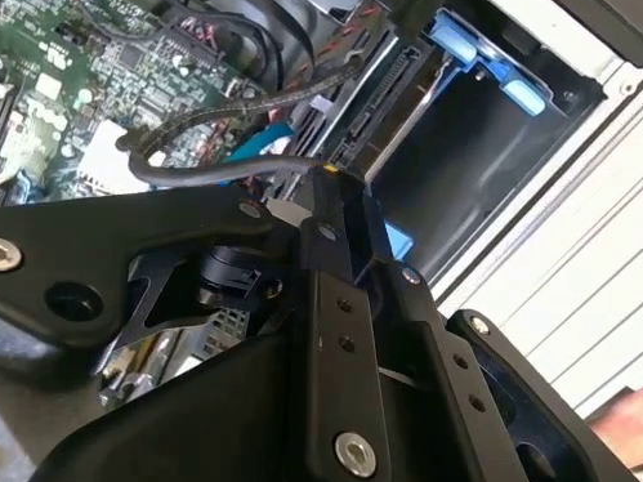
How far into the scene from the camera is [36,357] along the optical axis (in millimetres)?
67

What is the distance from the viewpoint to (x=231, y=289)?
11.2cm

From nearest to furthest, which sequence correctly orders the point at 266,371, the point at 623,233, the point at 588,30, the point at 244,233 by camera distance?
the point at 266,371 < the point at 244,233 < the point at 588,30 < the point at 623,233

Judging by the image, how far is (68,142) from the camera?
0.332 metres

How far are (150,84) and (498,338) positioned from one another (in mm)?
275

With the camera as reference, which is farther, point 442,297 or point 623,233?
point 623,233

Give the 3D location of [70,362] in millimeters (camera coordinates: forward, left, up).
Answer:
(68, 33, -16)

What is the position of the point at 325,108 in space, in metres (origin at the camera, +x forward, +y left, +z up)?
(0.234, -0.002, 0.061)

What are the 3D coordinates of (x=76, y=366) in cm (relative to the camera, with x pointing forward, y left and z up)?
(6.9, 3.3, -1.7)

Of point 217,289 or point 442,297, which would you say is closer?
point 217,289

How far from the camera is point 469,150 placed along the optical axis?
0.248 metres

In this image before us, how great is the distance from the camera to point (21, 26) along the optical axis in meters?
0.301

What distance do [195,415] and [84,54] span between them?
0.994 feet

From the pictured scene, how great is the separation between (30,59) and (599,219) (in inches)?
15.52

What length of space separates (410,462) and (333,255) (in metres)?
0.047

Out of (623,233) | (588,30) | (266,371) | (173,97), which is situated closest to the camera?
(266,371)

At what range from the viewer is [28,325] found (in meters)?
0.065

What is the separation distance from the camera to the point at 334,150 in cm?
19.6

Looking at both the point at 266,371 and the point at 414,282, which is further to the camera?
the point at 414,282

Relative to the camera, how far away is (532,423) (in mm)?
100

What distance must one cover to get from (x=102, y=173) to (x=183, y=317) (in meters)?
0.259

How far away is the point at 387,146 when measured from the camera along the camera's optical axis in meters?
0.194

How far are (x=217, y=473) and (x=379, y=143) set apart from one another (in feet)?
0.491
